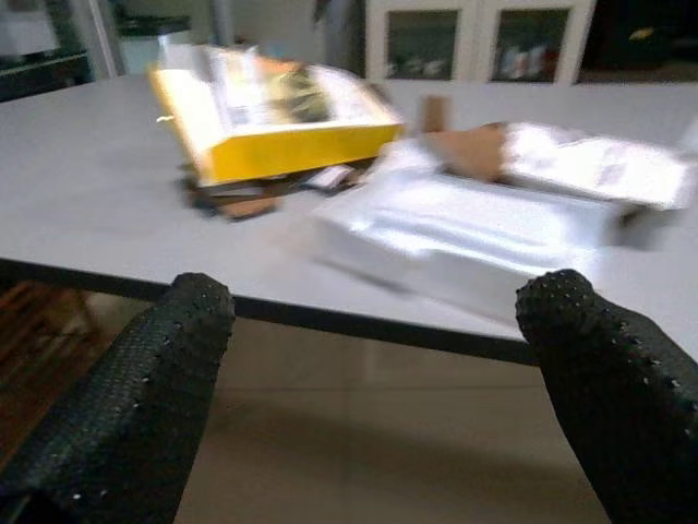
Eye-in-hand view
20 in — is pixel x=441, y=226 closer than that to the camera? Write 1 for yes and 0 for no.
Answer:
1
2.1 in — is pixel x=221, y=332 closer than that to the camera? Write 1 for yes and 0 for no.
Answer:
0
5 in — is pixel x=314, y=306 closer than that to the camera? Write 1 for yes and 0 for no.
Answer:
0
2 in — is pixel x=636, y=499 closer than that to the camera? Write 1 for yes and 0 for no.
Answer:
0
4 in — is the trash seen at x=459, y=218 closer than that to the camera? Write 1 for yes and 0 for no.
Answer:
0
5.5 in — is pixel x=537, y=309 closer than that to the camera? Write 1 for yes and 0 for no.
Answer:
1
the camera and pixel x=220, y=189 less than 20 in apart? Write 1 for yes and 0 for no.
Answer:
1
